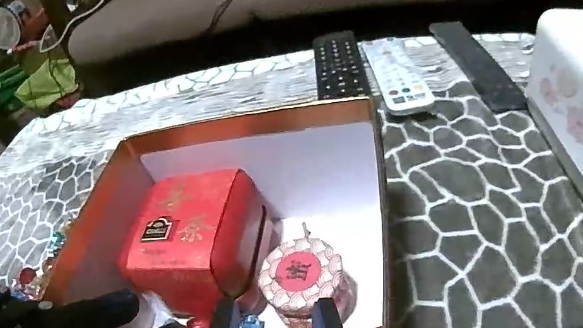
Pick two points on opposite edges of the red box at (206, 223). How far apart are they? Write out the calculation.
Actual span ~ 9.0 cm
Edge pixels: (168, 305), (233, 169)
Span in pixels = sqrt((233 - 168)**2 + (305 - 169)**2) = 151 px
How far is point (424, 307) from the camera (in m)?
0.207
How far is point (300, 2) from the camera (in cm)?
77.0
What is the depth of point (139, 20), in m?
0.923
